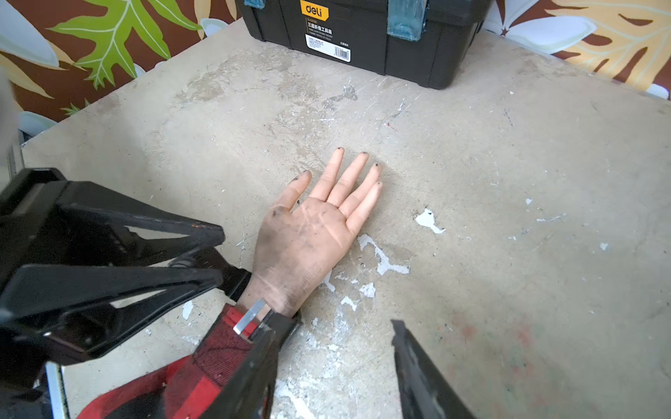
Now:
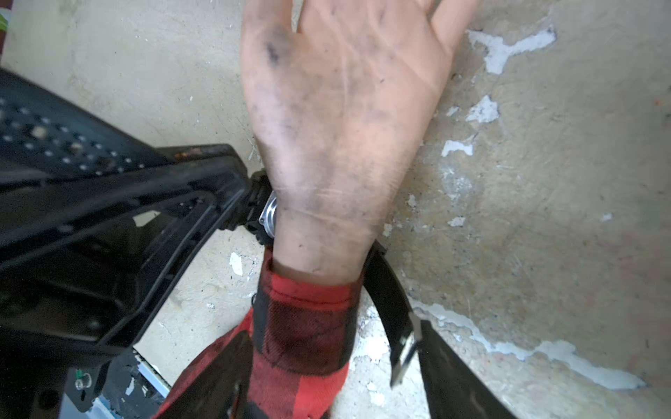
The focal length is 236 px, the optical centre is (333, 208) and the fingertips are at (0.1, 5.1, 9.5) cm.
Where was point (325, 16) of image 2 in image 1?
[303, 209]
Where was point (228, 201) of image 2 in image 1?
[204, 288]
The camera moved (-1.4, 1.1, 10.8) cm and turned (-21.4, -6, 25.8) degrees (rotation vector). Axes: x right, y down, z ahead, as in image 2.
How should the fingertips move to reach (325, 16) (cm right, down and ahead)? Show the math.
Match in image 1: (303, 209)
Lens distortion: small, but non-square pixels can throw off triangulation
Depth ≈ 9.2 cm
Right of the camera ≈ -0.3 cm
Down from the camera ≈ -7.0 cm
Offset = (right, down, depth) − fingertips = (-0.3, -7.0, 9.2) − (0.1, 5.1, 9.5) = (-0.4, -12.1, -0.3) cm
Between the fingers? no
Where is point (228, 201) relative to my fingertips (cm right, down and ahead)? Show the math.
Match in image 1: (204, 288)
Lens distortion: small, but non-square pixels can throw off triangulation
Depth ≈ 8.9 cm
Right of the camera = (x − centre x) × depth / focal length = (228 − 333) × 8.9 / 236 = -4.0 cm
Down from the camera = (y − centre y) × depth / focal length = (201 − 208) × 8.9 / 236 = -0.3 cm
Offset = (right, down, depth) − fingertips = (-4.0, -0.3, 8.9) − (0.1, 5.1, 9.5) = (-4.1, -5.4, -0.6) cm
Between the fingers? no
